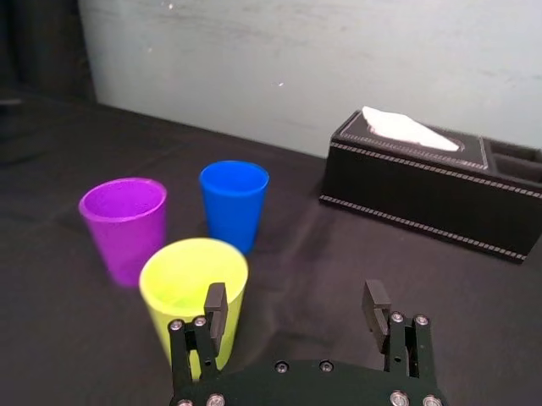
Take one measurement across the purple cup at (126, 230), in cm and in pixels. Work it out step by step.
True span ≈ 6.1 cm
Endpoints: (96, 246), (165, 212)
Span in the image = √((165 − 96)² + (246 − 212)²) = 77 px
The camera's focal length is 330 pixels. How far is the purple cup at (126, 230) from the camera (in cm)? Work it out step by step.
Depth = focal length × true span / span in the image = 330 × 6.1 / 77 = 26.1 cm
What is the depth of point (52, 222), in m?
0.36
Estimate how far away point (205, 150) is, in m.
0.55
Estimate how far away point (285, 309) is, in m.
0.29
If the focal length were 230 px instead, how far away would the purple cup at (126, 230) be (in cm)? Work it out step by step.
Depth = focal length × true span / span in the image = 230 × 6.1 / 77 = 18.2 cm
